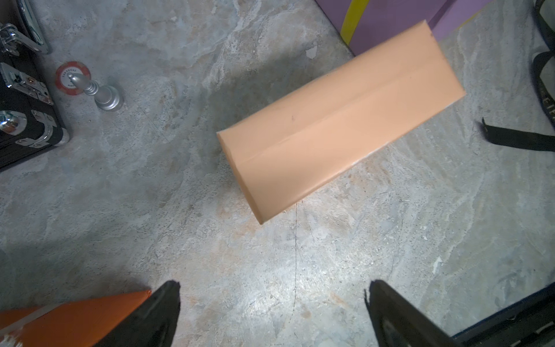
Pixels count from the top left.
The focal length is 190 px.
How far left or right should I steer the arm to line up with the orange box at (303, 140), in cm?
1.9 centimeters right
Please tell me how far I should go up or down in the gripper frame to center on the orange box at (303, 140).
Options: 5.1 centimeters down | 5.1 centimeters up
5.1 centimeters up
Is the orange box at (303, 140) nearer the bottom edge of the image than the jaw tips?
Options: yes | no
no
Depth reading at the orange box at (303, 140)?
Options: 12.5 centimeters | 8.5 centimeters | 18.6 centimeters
12.5 centimeters
